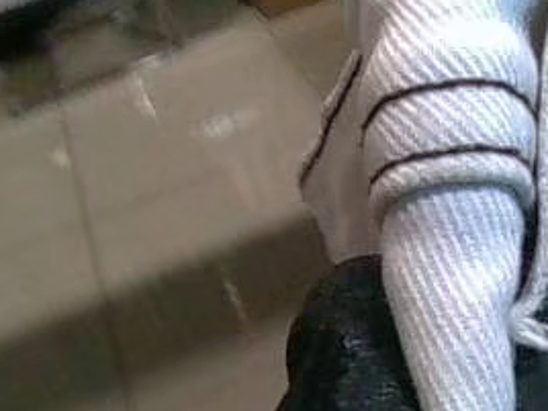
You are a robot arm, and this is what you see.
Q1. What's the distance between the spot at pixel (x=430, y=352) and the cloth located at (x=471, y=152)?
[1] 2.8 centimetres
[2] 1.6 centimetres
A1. [2]

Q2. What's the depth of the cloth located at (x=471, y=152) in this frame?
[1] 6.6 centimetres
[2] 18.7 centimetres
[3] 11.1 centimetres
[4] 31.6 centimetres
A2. [1]

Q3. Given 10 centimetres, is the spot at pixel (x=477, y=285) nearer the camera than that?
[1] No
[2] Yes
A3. [2]

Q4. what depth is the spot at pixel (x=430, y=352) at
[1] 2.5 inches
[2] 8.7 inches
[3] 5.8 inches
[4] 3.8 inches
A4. [1]

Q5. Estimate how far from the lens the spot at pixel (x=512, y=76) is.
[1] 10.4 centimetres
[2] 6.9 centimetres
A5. [2]

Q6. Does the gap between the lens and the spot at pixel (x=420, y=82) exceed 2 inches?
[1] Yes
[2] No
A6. [1]

